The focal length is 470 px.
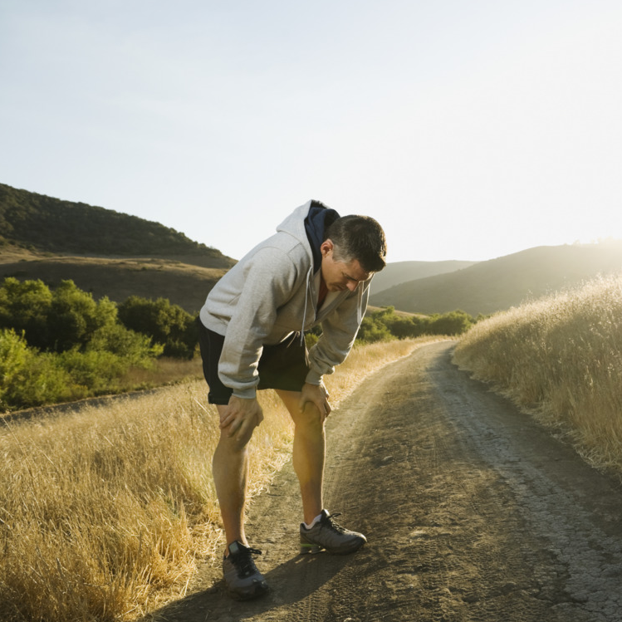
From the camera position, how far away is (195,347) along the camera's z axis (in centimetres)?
3222

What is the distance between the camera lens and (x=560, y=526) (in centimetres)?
272

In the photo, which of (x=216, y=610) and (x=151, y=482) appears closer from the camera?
(x=216, y=610)

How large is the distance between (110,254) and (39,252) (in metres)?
10.2

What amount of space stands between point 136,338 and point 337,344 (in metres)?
26.2

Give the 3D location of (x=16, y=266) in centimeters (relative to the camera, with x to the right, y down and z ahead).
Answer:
(-3366, -512, 5388)

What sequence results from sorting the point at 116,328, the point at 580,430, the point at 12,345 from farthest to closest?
the point at 116,328 > the point at 12,345 > the point at 580,430

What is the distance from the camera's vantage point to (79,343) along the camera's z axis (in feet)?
79.6

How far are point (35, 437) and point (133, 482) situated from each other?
10.7 feet

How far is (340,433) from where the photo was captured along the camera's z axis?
6243 mm

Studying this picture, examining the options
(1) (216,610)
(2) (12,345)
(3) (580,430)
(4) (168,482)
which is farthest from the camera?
(2) (12,345)

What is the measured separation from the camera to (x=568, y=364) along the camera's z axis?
617 cm

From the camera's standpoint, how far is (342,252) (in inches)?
93.6

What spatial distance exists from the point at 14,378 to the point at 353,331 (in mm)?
17733

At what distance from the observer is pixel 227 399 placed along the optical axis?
8.46 feet

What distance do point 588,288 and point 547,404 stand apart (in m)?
4.66

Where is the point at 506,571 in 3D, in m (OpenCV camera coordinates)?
(0.95, 1.27, 2.30)

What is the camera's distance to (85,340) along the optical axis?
24.8 meters

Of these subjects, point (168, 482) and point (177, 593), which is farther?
point (168, 482)

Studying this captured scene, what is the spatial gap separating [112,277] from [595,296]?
184 feet

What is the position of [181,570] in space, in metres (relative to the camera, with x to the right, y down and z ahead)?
(-0.73, 1.47, 2.68)

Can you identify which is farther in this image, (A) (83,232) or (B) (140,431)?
(A) (83,232)

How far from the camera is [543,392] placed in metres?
6.55
